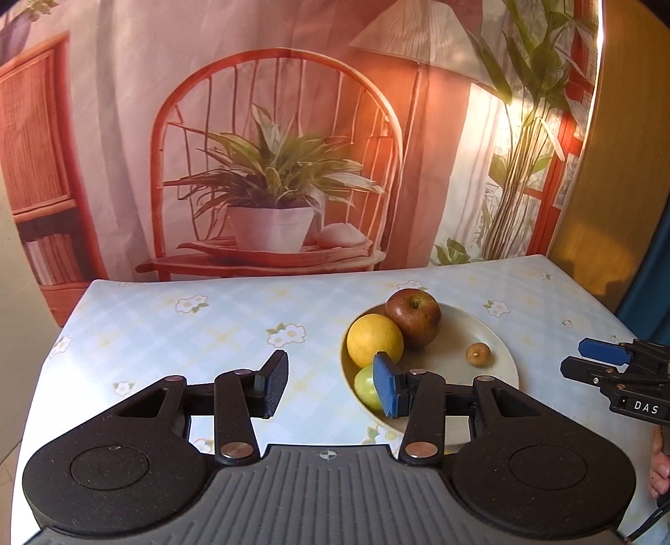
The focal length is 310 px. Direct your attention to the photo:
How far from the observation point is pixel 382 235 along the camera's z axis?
0.53 m

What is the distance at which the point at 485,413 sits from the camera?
7.0 centimetres

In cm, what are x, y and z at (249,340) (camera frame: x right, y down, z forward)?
(-8.5, 5.8, 32.0)

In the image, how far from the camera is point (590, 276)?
1.997 feet

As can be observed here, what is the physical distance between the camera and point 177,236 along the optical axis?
45.2 cm

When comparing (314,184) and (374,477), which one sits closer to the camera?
(374,477)

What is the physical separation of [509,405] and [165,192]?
1.548ft

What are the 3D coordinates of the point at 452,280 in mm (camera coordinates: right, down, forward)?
(182, -7, 441)

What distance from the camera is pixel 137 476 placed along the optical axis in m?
0.05

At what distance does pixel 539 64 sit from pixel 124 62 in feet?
2.21

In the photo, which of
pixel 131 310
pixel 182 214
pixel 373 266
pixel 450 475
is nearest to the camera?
pixel 450 475

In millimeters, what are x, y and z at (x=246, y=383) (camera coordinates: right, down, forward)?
(-27, 32, 96)

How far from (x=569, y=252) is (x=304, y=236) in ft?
2.17

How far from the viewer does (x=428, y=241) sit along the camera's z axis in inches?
22.21

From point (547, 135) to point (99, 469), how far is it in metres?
0.73

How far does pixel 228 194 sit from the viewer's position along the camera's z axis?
1.407ft

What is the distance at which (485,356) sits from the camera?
28.8cm

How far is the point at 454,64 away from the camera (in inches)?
14.24

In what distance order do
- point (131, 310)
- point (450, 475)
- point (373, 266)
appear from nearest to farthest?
point (450, 475), point (131, 310), point (373, 266)

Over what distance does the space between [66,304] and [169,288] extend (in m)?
0.30

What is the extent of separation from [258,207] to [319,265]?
0.474 ft

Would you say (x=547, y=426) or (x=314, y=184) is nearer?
(x=547, y=426)

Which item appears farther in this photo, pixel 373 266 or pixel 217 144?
pixel 373 266
